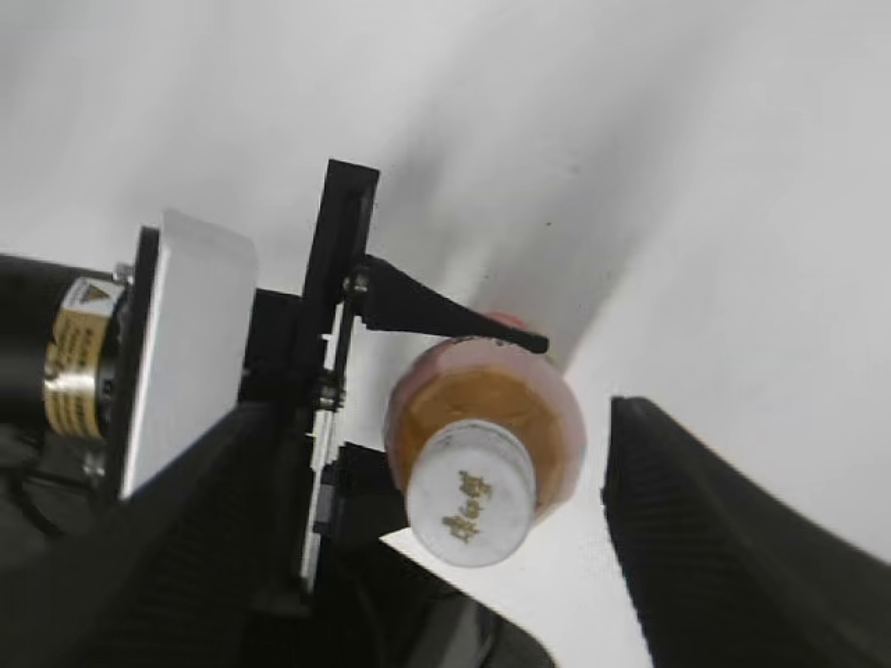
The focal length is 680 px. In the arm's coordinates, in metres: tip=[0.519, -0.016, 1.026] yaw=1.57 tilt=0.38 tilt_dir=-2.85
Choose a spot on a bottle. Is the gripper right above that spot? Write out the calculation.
Bottle: at (483, 430)
Going straight down, the gripper lands at: (468, 378)
Offset right in the picture ~ 0.006 m
Offset up in the picture ~ -0.007 m
Picture right, in the arm's axes = (cos(yaw), sin(yaw)) = (cos(1.57), sin(1.57)) = (0.001, 1.000)
Picture up, in the arm's axes = (-sin(yaw), cos(yaw)) = (-1.000, 0.001)
Move = offset right * picture right + offset up * picture up = 0.006 * (0.001, 1.000) + (-0.007) * (-1.000, 0.001) = (0.007, 0.006) m
Target = tip + move = (0.519, -0.016) + (0.007, 0.006) = (0.526, -0.010) m
Length of the move = sqrt(0.007**2 + 0.006**2) = 0.009 m
Lined up (within 0.02 m)? 0.009 < 0.02, so yes
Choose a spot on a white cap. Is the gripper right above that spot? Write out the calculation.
White cap: at (471, 483)
Going straight down, the gripper lands at: (468, 378)
Offset right in the picture ~ 0.003 m
Offset up in the picture ~ -0.017 m
Picture right, in the arm's axes = (cos(yaw), sin(yaw)) = (cos(1.57), sin(1.57)) = (0.001, 1.000)
Picture up, in the arm's axes = (-sin(yaw), cos(yaw)) = (-1.000, 0.001)
Move = offset right * picture right + offset up * picture up = 0.003 * (0.001, 1.000) + (-0.017) * (-1.000, 0.001) = (0.017, 0.003) m
Target = tip + move = (0.519, -0.016) + (0.017, 0.003) = (0.536, -0.013) m
Length of the move = sqrt(0.017**2 + 0.003**2) = 0.017 m
Lined up (within 0.02 m)? 0.017 < 0.02, so yes
